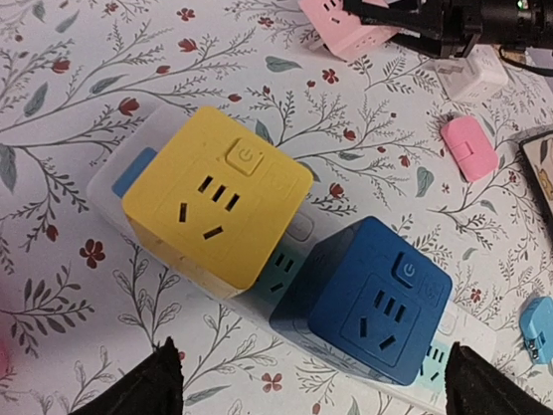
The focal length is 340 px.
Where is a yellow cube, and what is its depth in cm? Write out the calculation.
Location: (213, 204)
Edges: (153, 159), (276, 243)
Span in the image = √((276 - 153)² + (243 - 159)²) = 149 px
Real span ≈ 5.8 cm
Depth = focal length × real span / span in the image = 340 × 5.8 / 149 = 13.2 cm
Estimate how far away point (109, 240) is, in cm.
18.0
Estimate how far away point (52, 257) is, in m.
0.161
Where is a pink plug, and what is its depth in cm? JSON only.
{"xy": [348, 38], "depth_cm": 24.7}
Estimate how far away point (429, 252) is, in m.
0.267
